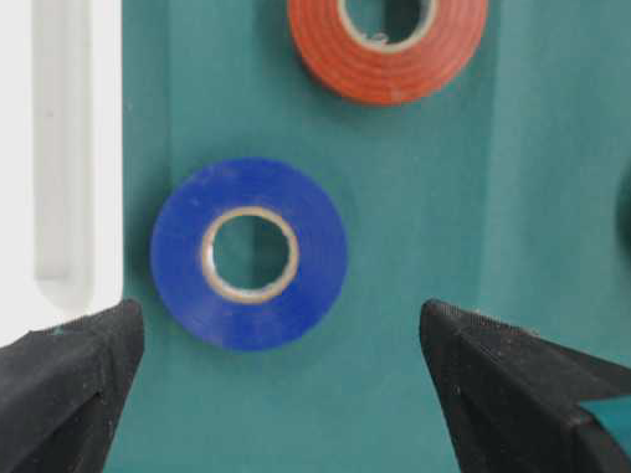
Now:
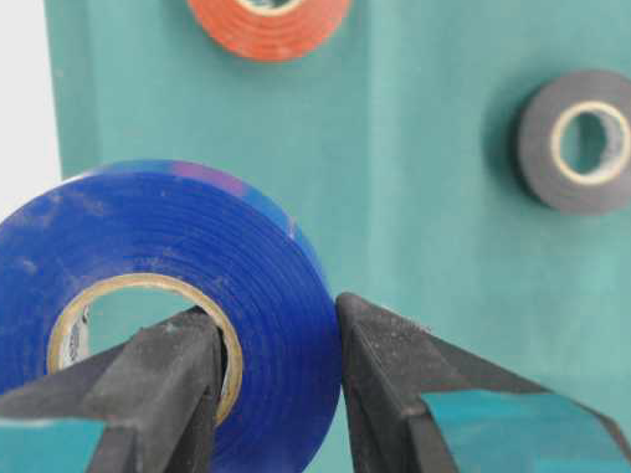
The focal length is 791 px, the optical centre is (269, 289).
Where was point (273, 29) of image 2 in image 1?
[387, 68]
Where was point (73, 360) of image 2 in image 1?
moved
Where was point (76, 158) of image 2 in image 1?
[141, 204]
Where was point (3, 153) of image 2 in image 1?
[56, 193]
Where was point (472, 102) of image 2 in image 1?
[609, 168]
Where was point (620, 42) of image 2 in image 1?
out of view
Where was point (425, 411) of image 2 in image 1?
on the gripper
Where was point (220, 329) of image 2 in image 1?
moved
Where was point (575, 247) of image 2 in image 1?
out of view
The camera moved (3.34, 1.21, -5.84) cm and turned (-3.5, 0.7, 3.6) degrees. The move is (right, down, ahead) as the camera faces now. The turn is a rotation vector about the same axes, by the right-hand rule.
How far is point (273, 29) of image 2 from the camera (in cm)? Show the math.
Match in image 1: (387, 68)
Lens distortion: small
Corrected for the turn = (387, 68) rotated by (3.5, -0.7, -3.6) degrees = (363, 9)
Parallax in x = 363 − 273 = 90 px
Pixels from centre = 363 − 269 = 94 px
Depth = (focal length × move right − pixels from centre × move ahead) ÷ parallax = (791 × 3.34 − 94 × (-5.84)) ÷ 90 = (2641.94 − (-548.96)) ÷ 90 = 3190.9 ÷ 90 = 35.5 cm
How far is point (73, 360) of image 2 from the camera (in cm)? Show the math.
Match in image 1: it moved, so can't triangulate
Estimated depth ≈ 15.5 cm
